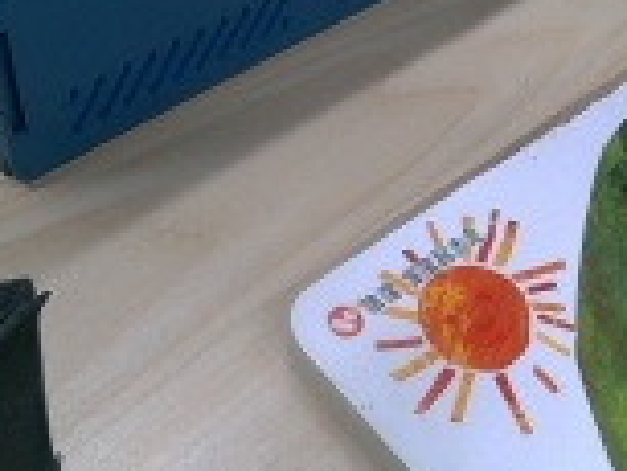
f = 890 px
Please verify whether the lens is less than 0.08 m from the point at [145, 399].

No

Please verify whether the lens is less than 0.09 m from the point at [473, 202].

No

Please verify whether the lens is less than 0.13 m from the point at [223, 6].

No

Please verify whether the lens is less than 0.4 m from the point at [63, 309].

Yes

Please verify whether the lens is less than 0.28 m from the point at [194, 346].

Yes

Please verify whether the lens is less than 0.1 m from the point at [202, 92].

No

